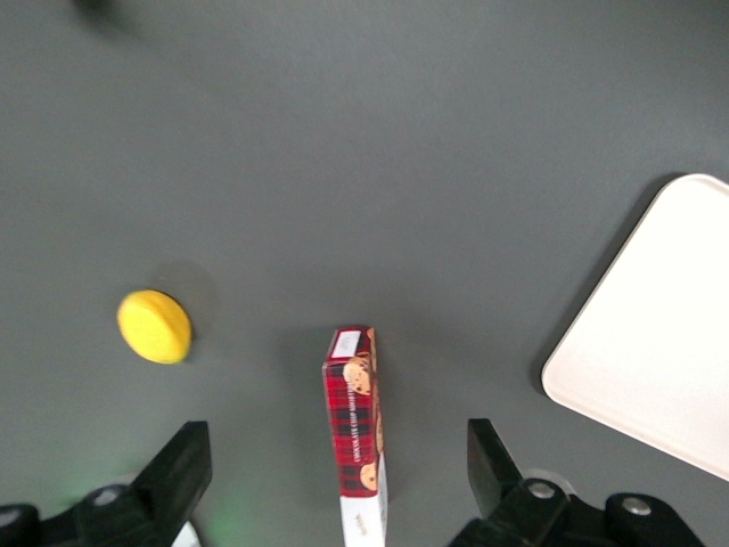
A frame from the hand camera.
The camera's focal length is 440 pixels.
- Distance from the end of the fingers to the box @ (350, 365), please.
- Approximately 0.238 metres
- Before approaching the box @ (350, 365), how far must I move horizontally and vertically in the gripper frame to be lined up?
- 0.002 metres to the left, then 0.064 metres down
